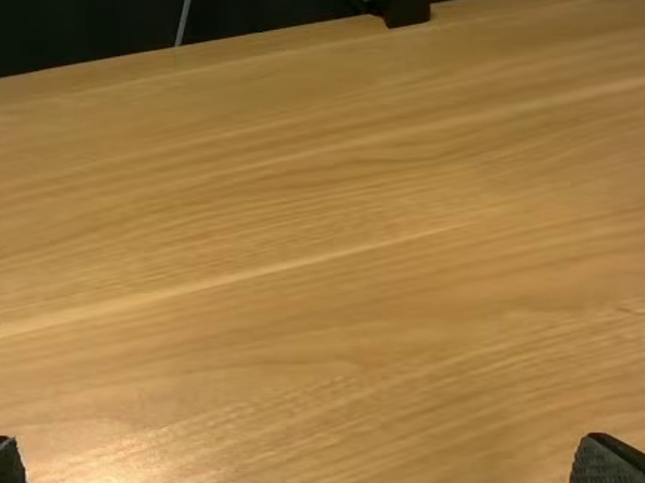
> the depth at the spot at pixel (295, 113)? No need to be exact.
roughly 454 mm
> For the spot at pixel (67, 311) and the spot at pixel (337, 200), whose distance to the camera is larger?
the spot at pixel (337, 200)
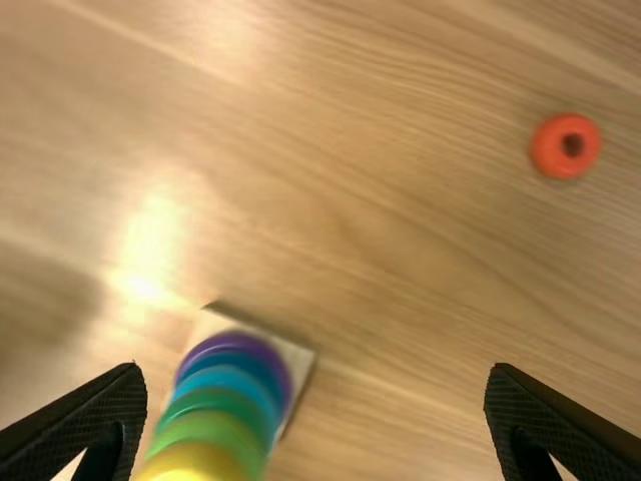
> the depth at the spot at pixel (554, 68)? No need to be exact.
roughly 273 mm
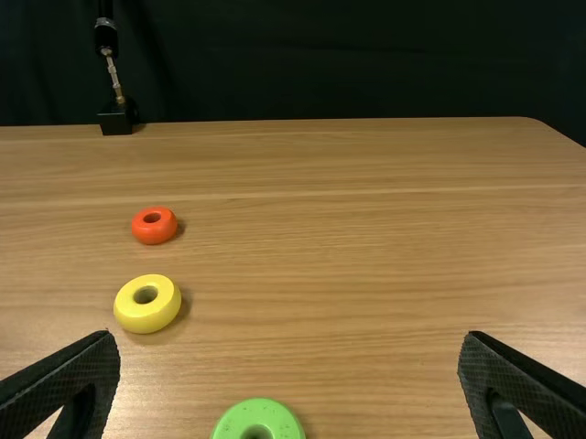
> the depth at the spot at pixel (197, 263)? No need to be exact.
roughly 325 mm
